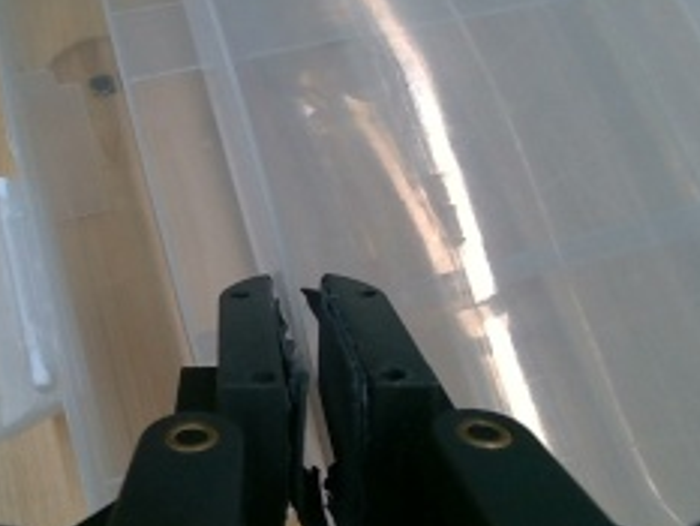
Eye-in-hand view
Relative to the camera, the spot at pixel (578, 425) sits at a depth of 202 mm.
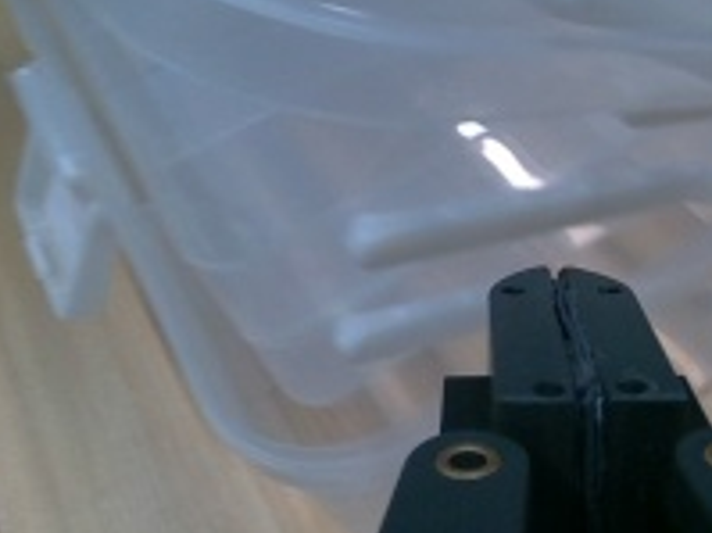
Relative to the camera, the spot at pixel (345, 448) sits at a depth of 259 mm.
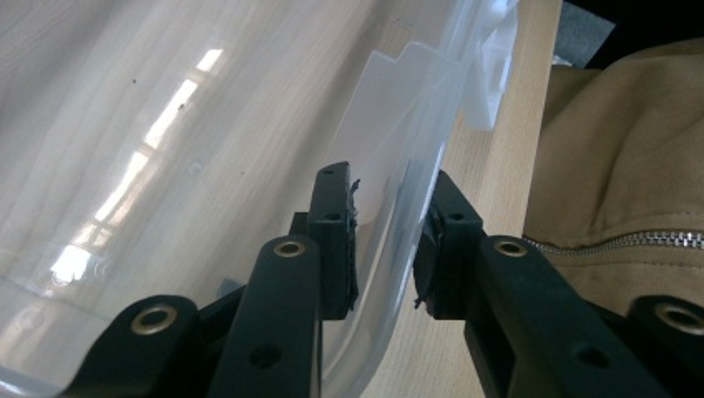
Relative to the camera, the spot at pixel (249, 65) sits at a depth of 192 mm.
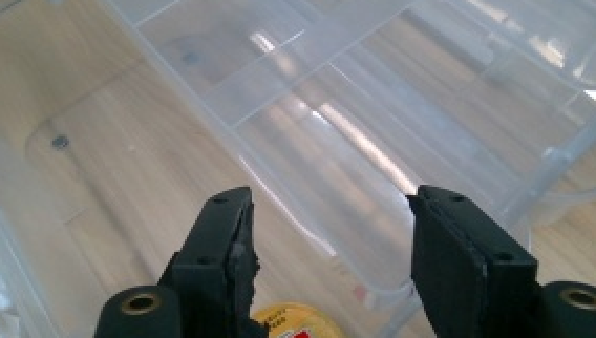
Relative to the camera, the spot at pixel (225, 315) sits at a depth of 71 mm.
